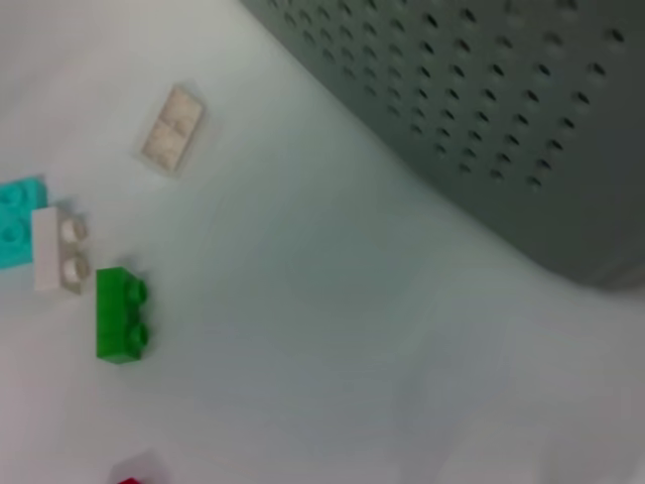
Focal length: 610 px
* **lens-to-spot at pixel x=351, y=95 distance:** 22.6 cm
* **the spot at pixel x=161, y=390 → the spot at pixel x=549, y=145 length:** 15.0 cm
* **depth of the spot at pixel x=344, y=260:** 22.5 cm
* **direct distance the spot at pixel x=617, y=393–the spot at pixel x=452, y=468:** 5.9 cm
